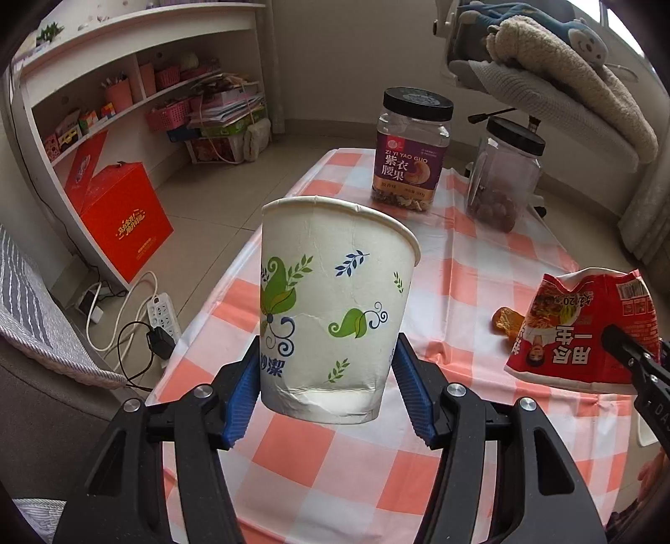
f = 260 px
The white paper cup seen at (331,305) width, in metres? 0.056 m
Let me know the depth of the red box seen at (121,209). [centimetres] 54.2 cm
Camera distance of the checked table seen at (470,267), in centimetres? 29.1 cm
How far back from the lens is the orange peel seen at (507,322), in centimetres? 23.5 cm
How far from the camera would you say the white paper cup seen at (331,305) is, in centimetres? 8.6 cm
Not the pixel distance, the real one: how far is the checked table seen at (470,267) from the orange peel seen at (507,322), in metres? 0.086 m
